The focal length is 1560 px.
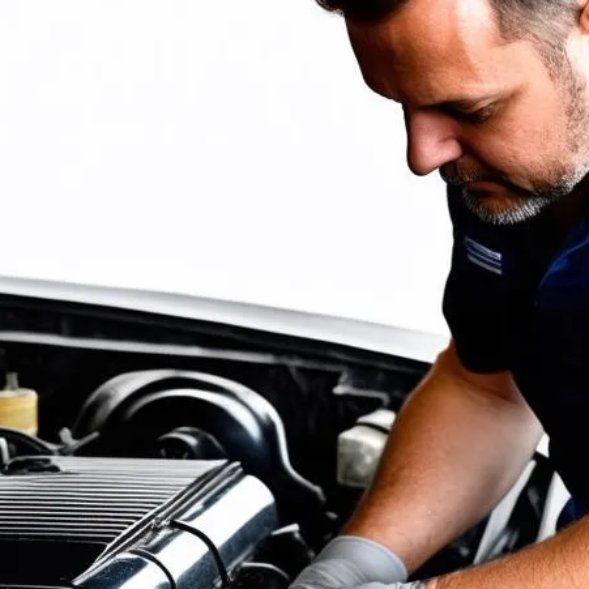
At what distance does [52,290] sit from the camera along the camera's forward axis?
7.85 feet

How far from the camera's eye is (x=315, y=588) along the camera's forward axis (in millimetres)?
1559

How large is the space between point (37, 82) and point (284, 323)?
10.9 feet

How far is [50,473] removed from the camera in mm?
1668

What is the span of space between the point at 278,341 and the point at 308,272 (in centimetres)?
304

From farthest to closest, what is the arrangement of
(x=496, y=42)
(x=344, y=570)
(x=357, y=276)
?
1. (x=357, y=276)
2. (x=344, y=570)
3. (x=496, y=42)

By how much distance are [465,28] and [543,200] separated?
228 mm

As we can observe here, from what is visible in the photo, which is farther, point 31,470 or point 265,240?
point 265,240

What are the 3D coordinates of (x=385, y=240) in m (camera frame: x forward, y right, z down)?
(5.10, 0.30, -0.18)

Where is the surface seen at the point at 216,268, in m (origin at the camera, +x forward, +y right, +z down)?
(5.27, -0.27, -0.09)

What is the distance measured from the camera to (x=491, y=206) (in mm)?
1552

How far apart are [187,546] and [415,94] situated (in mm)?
488

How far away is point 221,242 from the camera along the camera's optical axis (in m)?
5.27

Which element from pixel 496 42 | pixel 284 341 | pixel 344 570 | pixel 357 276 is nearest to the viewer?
pixel 496 42

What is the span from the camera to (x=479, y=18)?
4.46ft

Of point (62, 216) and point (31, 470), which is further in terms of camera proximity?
point (62, 216)

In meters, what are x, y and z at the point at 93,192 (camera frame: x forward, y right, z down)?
(5.34, -0.69, -0.35)

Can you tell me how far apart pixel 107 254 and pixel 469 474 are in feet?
12.2

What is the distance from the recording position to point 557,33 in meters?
1.39

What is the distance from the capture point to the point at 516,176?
1.47 meters

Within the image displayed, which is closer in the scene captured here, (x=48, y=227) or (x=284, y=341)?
(x=284, y=341)

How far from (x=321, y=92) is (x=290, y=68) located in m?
0.13

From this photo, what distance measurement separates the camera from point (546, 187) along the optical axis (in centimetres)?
149
